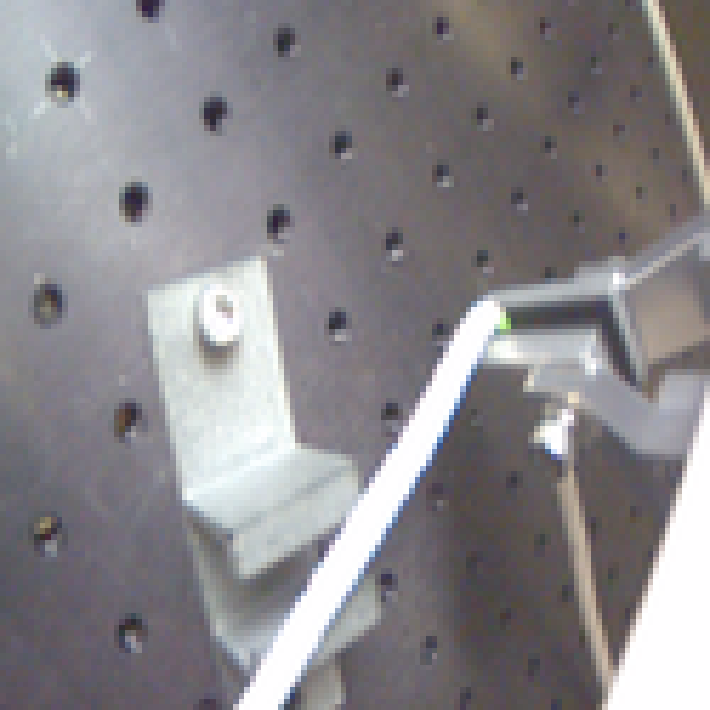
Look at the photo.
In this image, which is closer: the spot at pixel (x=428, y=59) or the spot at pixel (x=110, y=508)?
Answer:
It looks like the spot at pixel (x=110, y=508) is nearer.
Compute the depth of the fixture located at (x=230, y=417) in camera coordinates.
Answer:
Looks like 133 mm.
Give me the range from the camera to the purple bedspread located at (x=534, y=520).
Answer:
I can't spot any purple bedspread.
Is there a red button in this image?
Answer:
Nope.
